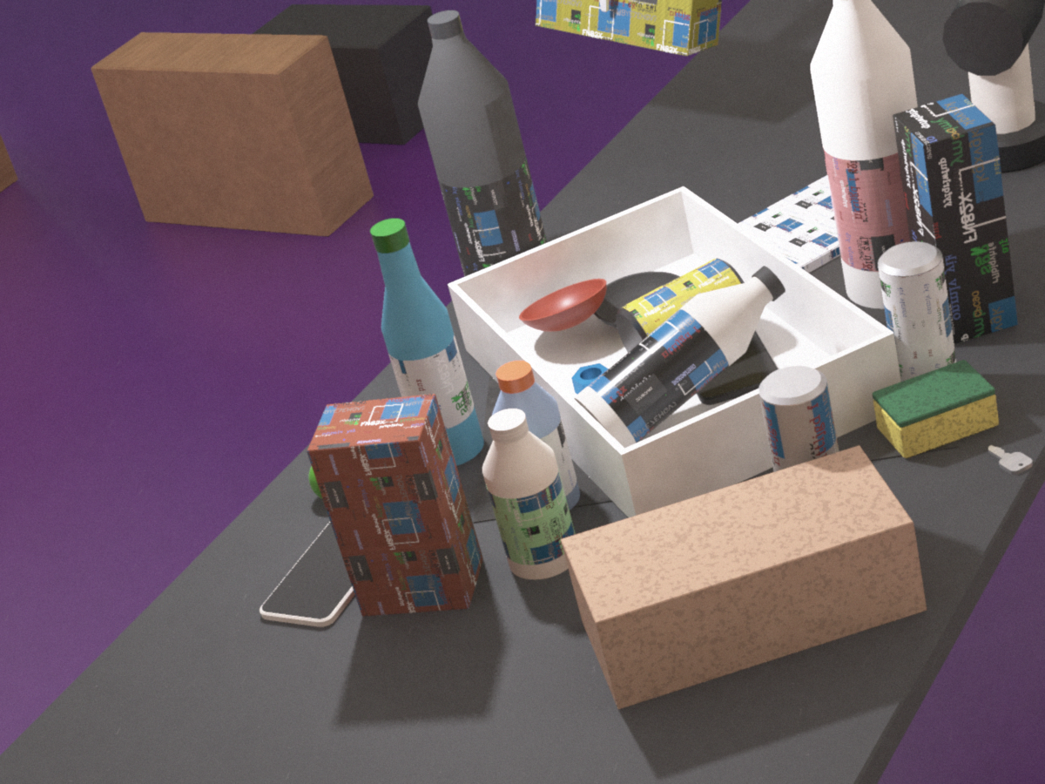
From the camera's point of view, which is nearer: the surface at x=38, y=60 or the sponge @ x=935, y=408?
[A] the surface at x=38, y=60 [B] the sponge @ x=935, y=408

B

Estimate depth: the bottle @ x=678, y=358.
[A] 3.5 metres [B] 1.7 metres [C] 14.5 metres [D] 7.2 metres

B

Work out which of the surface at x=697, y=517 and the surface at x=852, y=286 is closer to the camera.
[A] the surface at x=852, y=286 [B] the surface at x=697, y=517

B

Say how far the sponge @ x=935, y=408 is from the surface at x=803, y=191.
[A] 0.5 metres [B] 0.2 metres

A

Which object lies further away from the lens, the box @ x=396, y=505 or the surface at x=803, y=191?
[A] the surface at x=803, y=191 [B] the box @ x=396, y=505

A

